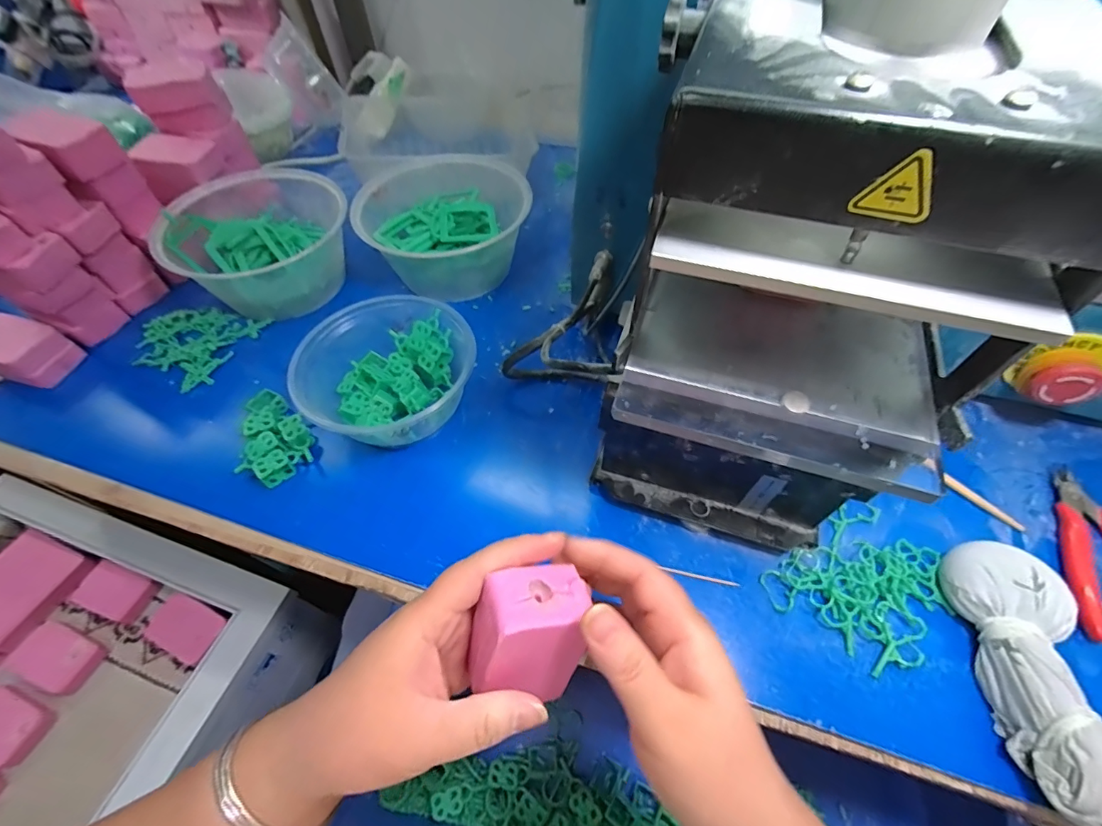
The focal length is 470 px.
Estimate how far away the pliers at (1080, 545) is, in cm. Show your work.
Opposite edges: (1076, 481), (1083, 630)
Physical size parallel to the image plane ≈ 9.9 cm
Apparent size = √((1083 − 1076)² + (630 − 481)²) = 149 px
Distance from the camera = focal length × physical size / apparent size = 470 × 9.9 / 149 = 31.2 cm
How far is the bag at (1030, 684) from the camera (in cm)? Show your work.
Opposite edges: (986, 540), (1098, 825)
Physical size parallel to the image plane ≈ 17.2 cm
Apparent size = √((1098 − 986)² + (825 − 540)²) = 306 px
Distance from the camera = focal length × physical size / apparent size = 470 × 17.2 / 306 = 26.4 cm
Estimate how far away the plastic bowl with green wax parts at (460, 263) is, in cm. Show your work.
Opposite edges: (349, 207), (531, 207)
Physical size parallel to the image plane ≈ 18.8 cm
Apparent size = 531 − 349 = 182 px
Distance from the camera = focal length × physical size / apparent size = 470 × 18.8 / 182 = 48.5 cm
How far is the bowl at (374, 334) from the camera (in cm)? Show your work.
Opposite edges: (287, 369), (473, 368)
Physical size parallel to the image plane ≈ 15.2 cm
Apparent size = √((473 − 287)² + (369 − 368)²) = 186 px
Distance from the camera = focal length × physical size / apparent size = 470 × 15.2 / 186 = 38.4 cm
